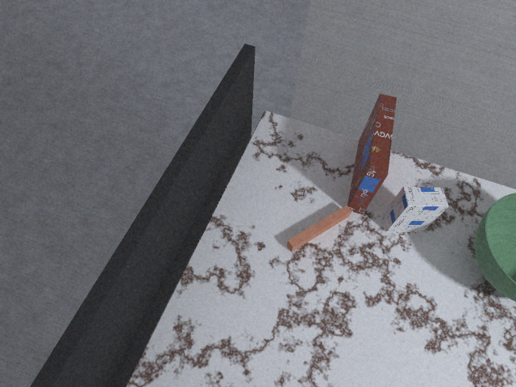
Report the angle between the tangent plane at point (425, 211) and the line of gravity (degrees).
0
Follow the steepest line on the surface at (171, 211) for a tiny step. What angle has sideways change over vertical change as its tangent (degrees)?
0
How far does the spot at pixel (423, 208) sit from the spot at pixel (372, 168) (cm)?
10.1
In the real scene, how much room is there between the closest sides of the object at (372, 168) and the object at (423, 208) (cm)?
3.4
